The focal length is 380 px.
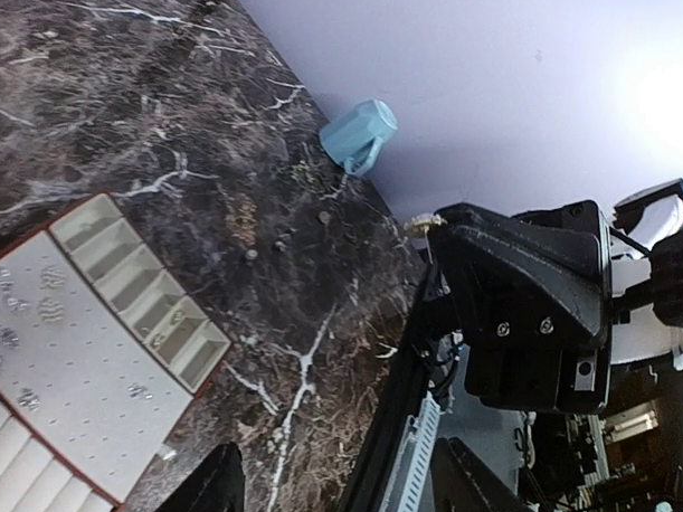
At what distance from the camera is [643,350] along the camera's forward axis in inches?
5.23

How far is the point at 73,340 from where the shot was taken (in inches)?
7.13

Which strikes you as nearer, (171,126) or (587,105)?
(171,126)

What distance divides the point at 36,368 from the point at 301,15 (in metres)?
0.75

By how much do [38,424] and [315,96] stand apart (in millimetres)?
721

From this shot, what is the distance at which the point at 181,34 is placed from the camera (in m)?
0.42

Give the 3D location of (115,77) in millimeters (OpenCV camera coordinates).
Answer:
(-224, -179, 308)

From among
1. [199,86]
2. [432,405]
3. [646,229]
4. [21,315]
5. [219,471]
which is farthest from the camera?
[432,405]

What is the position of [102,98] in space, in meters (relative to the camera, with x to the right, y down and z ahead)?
(-0.221, -0.147, 0.287)

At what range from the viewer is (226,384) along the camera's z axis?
0.927 ft

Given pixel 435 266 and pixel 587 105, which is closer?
pixel 587 105

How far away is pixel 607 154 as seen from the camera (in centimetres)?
58.6

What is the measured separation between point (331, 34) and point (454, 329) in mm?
589

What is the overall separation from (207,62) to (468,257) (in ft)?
1.54

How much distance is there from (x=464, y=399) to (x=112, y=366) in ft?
1.89

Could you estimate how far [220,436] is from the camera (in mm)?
256

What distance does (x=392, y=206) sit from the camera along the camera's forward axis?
30.53 inches

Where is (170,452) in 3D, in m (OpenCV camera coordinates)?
(-0.103, 0.120, 0.196)

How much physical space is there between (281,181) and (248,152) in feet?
0.18

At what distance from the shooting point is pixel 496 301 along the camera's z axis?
0.15 meters

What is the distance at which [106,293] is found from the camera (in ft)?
0.70

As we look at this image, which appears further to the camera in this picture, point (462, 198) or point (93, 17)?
point (462, 198)

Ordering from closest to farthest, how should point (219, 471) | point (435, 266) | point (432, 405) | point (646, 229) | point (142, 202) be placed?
point (219, 471)
point (142, 202)
point (646, 229)
point (432, 405)
point (435, 266)
